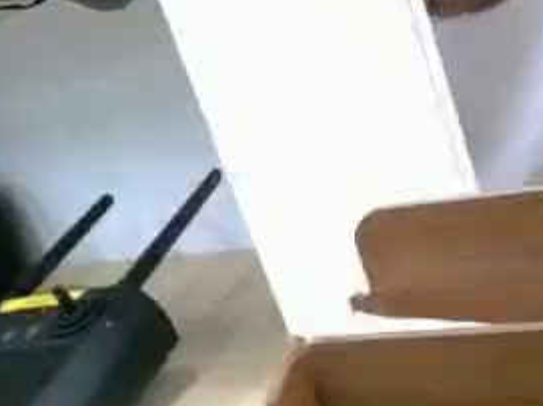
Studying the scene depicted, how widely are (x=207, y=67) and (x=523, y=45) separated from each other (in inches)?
16.45

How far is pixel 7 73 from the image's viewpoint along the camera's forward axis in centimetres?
70.5

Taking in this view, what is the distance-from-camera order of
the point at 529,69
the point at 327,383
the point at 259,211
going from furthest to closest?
1. the point at 529,69
2. the point at 259,211
3. the point at 327,383

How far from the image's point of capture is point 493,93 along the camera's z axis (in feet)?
2.41

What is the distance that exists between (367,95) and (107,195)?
10.15 inches

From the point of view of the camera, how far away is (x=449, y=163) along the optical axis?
0.52 metres

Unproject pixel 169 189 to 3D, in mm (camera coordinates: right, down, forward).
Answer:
(-78, -10, 660)

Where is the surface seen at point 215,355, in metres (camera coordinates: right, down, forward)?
(-0.033, 0.088, 0.499)

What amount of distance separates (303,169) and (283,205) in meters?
0.02

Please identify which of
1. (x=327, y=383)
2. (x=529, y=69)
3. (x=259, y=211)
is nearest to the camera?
(x=327, y=383)

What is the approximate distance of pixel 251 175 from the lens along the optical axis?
387 millimetres

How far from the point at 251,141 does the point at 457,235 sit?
181mm

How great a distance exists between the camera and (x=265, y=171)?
0.39 metres

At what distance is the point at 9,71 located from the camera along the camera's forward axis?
2.307 feet

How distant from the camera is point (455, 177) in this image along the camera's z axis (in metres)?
0.52

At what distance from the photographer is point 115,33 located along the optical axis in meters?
0.63

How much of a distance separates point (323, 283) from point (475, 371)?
0.22 m

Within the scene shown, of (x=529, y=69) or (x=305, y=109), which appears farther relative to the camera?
(x=529, y=69)

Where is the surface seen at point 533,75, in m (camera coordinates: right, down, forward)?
(0.211, -0.103, 0.715)

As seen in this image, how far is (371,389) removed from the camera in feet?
0.69

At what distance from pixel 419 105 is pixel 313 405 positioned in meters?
0.31

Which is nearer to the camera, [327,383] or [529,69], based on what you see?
[327,383]
